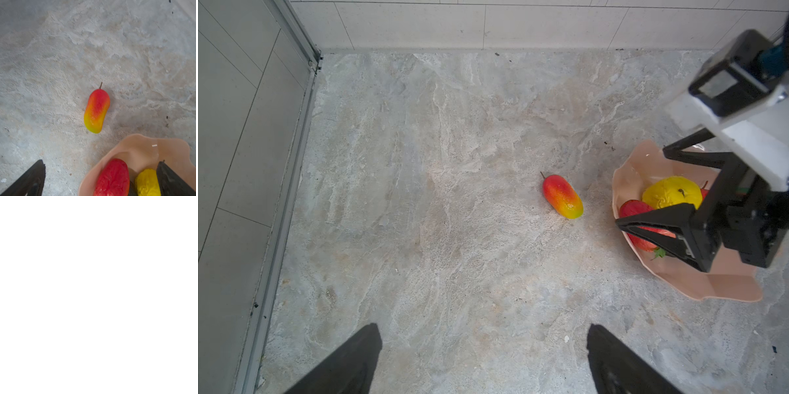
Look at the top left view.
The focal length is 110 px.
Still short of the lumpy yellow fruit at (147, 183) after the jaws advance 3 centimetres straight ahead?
yes

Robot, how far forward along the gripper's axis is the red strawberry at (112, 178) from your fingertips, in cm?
4.2 centimetres from the fingertips.

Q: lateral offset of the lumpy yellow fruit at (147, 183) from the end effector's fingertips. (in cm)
7.5 centimetres right, more or less.

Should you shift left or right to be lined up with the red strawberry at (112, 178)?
Right, as far as I can tell.

